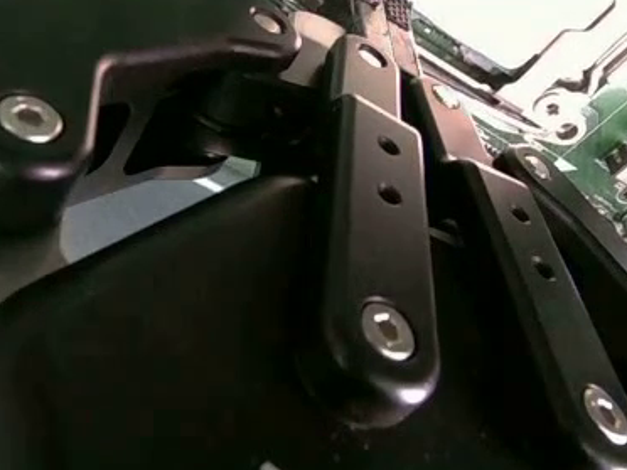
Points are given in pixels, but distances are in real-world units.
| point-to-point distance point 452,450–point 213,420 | 3 cm |
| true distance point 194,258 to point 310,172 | 3 cm |
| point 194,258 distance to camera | 8 cm |
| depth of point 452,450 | 7 cm |
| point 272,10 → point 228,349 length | 7 cm |
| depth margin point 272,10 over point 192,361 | 5 cm |
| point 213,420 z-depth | 6 cm |
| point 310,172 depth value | 10 cm |
